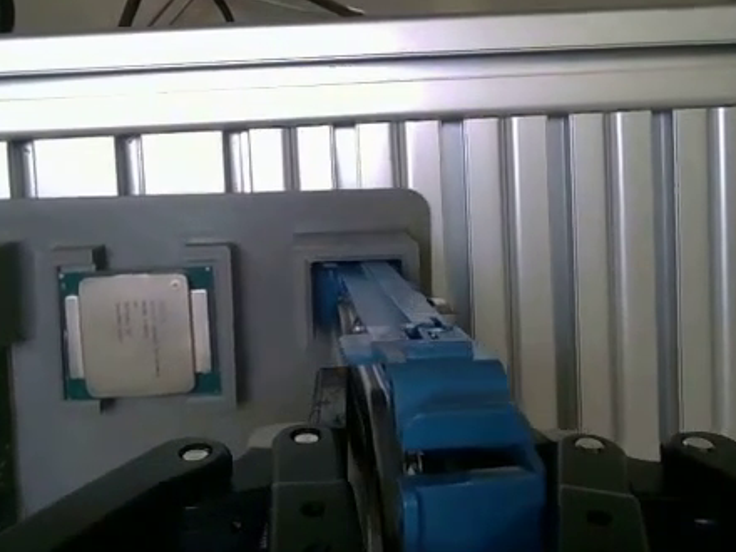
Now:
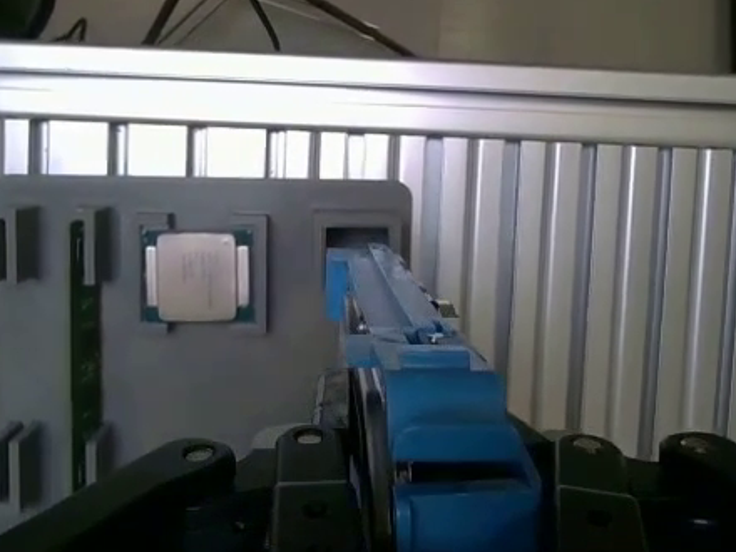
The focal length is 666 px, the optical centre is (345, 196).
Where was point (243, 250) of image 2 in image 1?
[200, 295]
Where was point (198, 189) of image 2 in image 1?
[134, 212]
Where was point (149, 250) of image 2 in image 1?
[70, 300]
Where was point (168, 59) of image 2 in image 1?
[80, 48]
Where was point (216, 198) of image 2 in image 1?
[160, 223]
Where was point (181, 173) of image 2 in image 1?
[111, 194]
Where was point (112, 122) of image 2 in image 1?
[13, 140]
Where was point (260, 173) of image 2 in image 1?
[219, 188]
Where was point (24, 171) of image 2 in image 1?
out of view
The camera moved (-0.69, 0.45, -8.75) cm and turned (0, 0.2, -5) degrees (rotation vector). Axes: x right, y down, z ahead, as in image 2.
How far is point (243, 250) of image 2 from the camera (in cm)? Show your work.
Match in image 1: (200, 295)
Lens distortion: small
With the camera's turn undone = (200, 295) rotated by (0, -0.2, 5) degrees = (189, 282)
Parallax in x = 189 − 243 = -54 px
Pixels from centre = 189 − 345 = -156 px
Depth = (focal length × move right − pixels from centre × move ahead) ÷ parallax = (666 × (-0.69) − (-156) × (-8.75)) ÷ (-54) = (-459.54 − 1365) ÷ (-54) = -1824.54 ÷ (-54) = 33.8 cm
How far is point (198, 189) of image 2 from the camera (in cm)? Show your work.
Match in image 1: (134, 212)
Lens distortion: small
With the camera's turn undone = (134, 212) rotated by (0, -0.2, 5) degrees = (131, 193)
Parallax in x = 131 − 198 = -67 px
Pixels from centre = 131 − 345 = -214 px
Depth = (focal length × move right − pixels from centre × move ahead) ÷ parallax = (666 × (-0.69) − (-214) × (-8.75)) ÷ (-67) = (-459.54 − 1872.5) ÷ (-67) = -2332.04 ÷ (-67) = 34.8 cm
